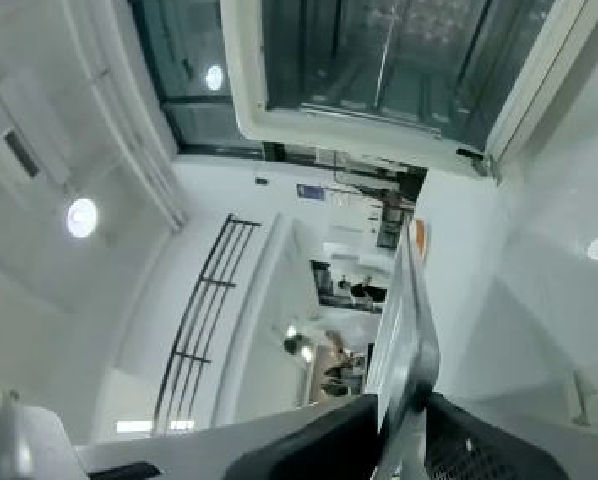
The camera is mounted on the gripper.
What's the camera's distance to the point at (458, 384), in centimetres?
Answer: Approximately 21.6 centimetres.
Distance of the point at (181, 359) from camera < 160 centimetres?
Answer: no
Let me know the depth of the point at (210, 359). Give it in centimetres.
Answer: It's about 373.4 centimetres away.
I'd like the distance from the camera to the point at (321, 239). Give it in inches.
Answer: Depth: 190.8 inches.
